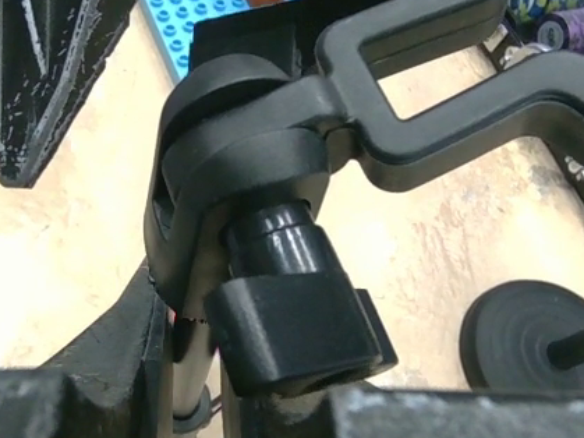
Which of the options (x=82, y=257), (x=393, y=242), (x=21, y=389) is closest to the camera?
(x=21, y=389)

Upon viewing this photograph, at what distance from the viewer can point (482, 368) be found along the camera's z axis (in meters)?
0.392

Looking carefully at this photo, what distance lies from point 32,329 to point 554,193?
393mm

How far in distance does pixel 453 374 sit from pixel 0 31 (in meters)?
0.337

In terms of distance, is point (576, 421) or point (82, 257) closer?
point (576, 421)

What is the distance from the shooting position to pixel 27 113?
16.2cm

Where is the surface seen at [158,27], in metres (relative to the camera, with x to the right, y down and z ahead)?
(-0.105, -0.150, 0.458)

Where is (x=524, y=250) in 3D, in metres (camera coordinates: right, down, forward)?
(0.165, 0.022, 0.464)

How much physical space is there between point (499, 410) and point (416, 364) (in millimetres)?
376

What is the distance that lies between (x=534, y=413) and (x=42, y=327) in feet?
1.174

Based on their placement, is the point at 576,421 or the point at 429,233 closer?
the point at 576,421

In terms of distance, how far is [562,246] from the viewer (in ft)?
1.554

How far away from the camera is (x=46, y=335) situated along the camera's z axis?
350 mm

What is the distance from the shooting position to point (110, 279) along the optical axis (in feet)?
1.235

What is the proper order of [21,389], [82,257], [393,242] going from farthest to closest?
[393,242] → [82,257] → [21,389]

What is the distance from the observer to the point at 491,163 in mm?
493

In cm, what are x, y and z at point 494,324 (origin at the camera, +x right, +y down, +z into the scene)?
(12.8, 6.7, 41.4)

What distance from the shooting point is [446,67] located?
0.531 meters

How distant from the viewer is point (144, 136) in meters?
0.430

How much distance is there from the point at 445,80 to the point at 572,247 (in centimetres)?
16.4

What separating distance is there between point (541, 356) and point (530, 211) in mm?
120

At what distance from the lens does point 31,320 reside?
0.353m
